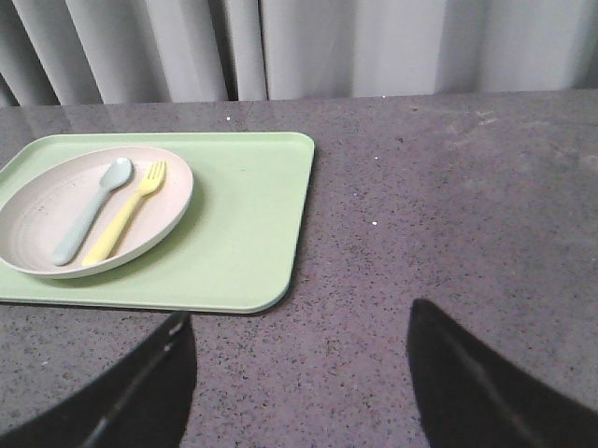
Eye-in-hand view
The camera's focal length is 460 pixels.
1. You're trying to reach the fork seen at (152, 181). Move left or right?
Looks like left.
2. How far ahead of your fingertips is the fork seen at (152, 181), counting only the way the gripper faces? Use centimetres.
40.0cm in the pointing direction.
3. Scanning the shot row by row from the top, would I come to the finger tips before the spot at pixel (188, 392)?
Yes.
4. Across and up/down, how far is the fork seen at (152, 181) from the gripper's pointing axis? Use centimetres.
Shift 16.8cm to the left and 7.8cm down.
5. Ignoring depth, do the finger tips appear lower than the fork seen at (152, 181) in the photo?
Yes.
